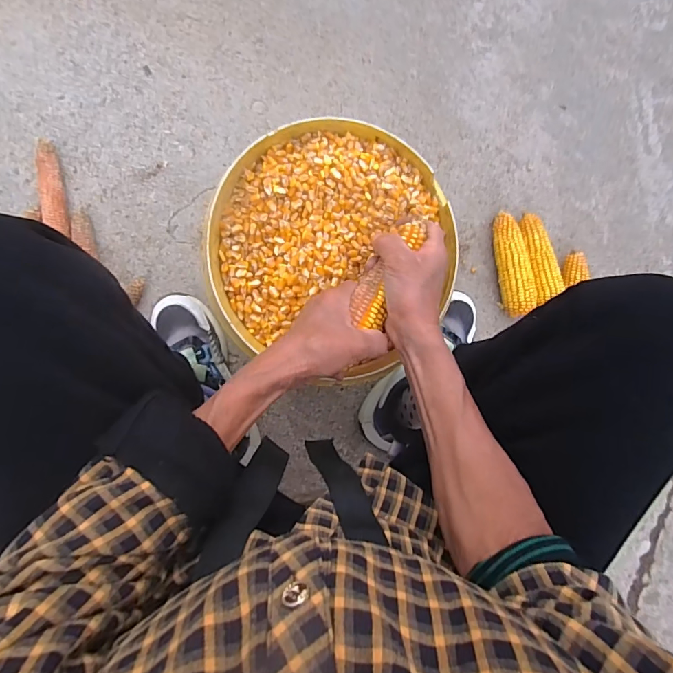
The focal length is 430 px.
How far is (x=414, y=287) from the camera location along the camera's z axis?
0.360 m

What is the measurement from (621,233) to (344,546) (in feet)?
2.503

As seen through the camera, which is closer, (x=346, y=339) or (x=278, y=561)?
(x=278, y=561)

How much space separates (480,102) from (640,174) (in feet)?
1.055

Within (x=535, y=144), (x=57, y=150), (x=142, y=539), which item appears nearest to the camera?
(x=142, y=539)

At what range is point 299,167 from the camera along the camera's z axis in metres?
0.433

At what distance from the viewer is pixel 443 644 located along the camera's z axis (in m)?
0.196

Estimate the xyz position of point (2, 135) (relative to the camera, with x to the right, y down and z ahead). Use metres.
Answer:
(-0.489, -0.299, 0.640)

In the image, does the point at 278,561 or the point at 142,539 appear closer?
the point at 278,561

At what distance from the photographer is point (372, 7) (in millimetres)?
687

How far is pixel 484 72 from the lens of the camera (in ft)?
2.319

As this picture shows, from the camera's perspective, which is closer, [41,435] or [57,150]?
[41,435]

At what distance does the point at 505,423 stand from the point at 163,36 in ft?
2.470

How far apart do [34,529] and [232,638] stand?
148 millimetres

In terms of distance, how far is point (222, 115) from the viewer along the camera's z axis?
669 mm

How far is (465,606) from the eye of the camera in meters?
0.211

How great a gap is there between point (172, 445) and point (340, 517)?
13.9cm

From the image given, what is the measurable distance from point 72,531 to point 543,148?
2.673 ft

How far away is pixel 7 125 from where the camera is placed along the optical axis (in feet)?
2.099

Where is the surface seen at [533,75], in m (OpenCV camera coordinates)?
(0.350, -0.462, 0.712)

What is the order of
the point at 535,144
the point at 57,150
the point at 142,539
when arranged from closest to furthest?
the point at 142,539 < the point at 57,150 < the point at 535,144

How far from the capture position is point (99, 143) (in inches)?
25.66

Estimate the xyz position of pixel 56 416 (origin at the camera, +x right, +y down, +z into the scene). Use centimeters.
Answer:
(-17.9, 5.0, 29.0)
